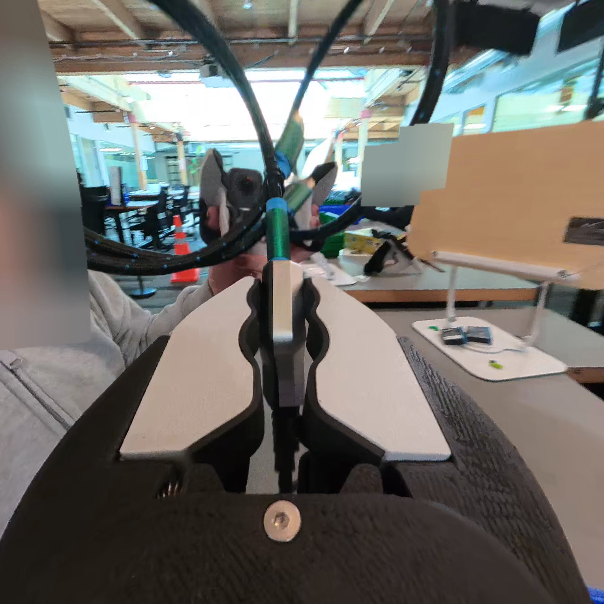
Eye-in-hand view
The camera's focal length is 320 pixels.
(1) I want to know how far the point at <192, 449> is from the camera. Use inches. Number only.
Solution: 2.5
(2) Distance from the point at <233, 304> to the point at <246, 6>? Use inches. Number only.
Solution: 230.0
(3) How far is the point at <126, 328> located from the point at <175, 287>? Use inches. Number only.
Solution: 120.1
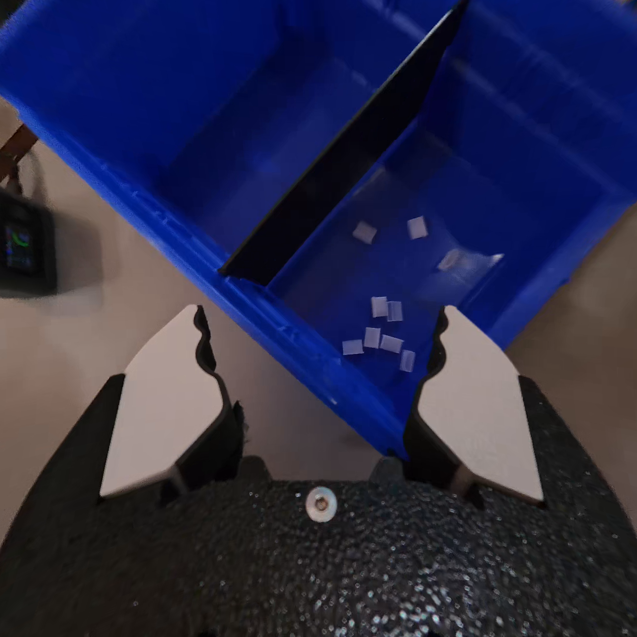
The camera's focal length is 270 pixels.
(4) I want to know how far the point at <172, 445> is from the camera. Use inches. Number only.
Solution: 2.5
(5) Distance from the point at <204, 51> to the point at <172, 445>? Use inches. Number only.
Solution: 10.0
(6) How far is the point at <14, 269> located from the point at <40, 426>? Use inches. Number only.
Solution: 4.9
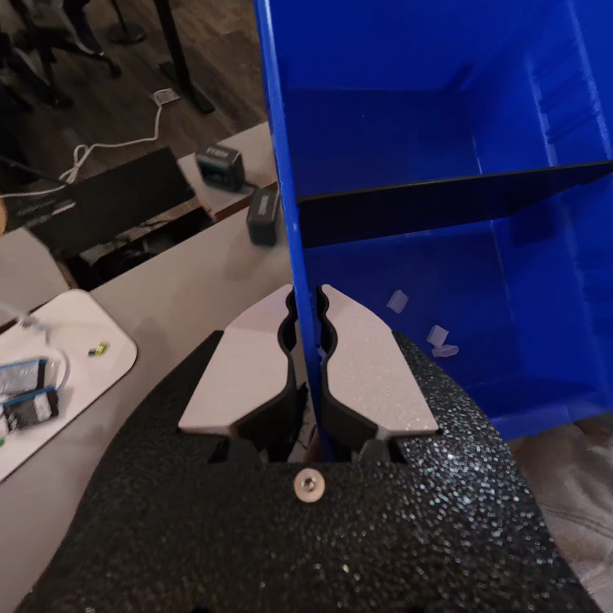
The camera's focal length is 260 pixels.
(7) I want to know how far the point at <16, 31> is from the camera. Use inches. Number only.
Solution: 57.5
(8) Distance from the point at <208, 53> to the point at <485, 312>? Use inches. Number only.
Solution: 102.3
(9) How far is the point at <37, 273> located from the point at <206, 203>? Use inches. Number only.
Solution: 11.3
